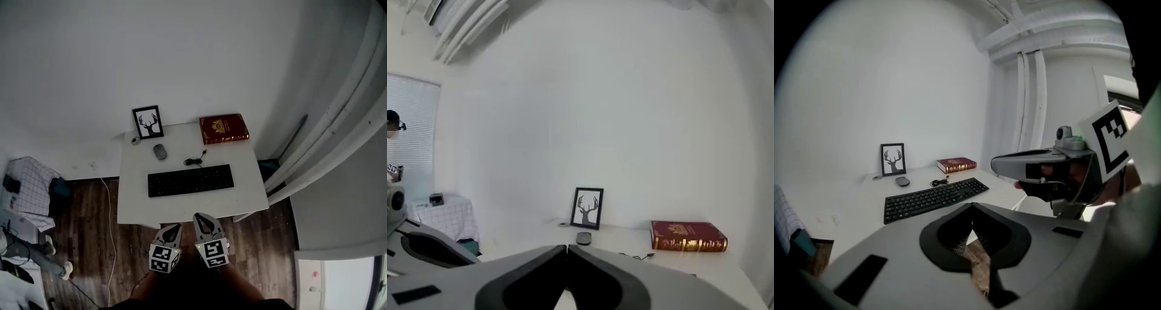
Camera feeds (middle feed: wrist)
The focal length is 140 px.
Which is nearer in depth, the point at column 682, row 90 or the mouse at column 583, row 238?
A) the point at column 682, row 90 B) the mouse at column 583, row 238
B)
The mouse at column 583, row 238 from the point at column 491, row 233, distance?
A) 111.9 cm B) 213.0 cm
A)
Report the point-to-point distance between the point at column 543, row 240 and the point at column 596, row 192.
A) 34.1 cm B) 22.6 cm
A)
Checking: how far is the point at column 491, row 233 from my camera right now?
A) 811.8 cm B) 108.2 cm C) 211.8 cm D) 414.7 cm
B)
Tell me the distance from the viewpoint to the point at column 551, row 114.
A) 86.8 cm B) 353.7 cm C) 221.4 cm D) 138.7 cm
A)
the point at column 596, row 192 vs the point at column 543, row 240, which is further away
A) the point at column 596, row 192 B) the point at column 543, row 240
A)
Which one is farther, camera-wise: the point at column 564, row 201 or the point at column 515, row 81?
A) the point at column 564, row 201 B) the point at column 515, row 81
B)
